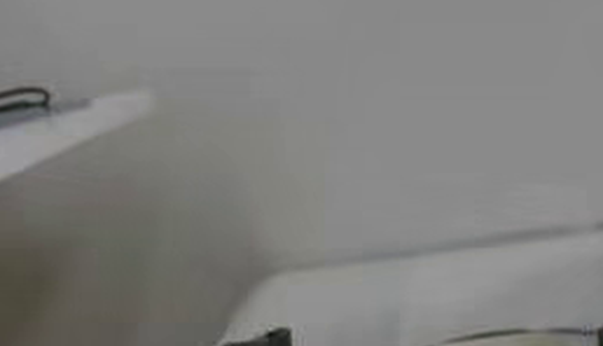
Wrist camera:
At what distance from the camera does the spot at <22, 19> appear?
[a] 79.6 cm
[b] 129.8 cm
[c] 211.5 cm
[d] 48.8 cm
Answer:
a
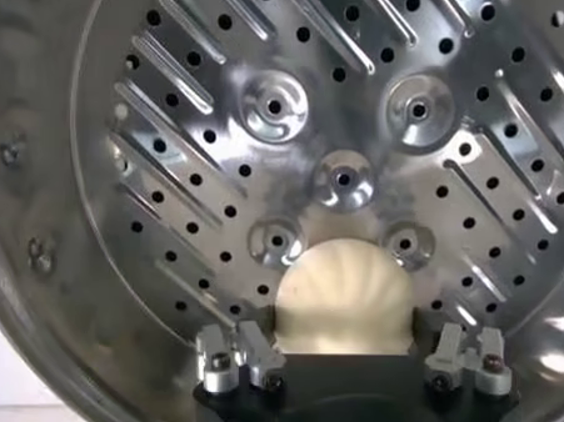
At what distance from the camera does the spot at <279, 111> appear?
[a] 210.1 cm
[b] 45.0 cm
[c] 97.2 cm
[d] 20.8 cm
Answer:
d
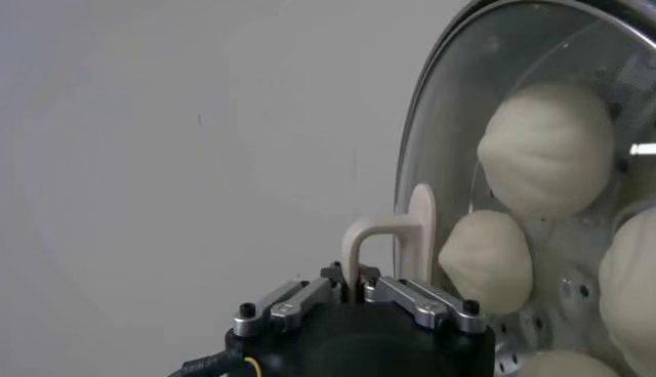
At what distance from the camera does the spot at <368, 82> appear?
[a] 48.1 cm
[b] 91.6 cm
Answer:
a
